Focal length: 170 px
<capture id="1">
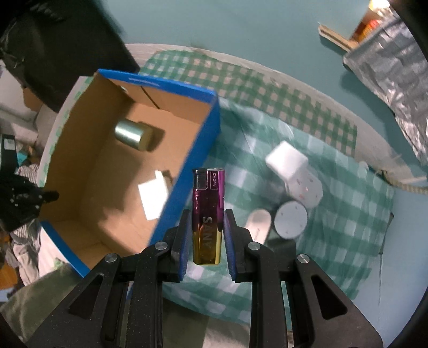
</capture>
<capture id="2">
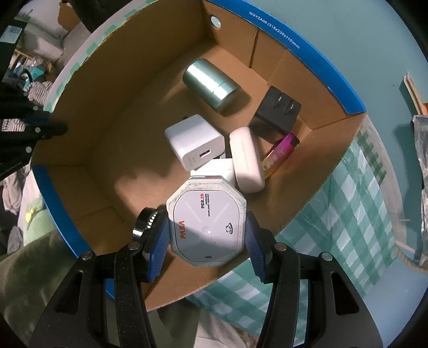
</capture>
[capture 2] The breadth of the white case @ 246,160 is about 1.1 inches.
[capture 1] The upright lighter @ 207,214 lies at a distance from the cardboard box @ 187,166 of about 3.1 inches.
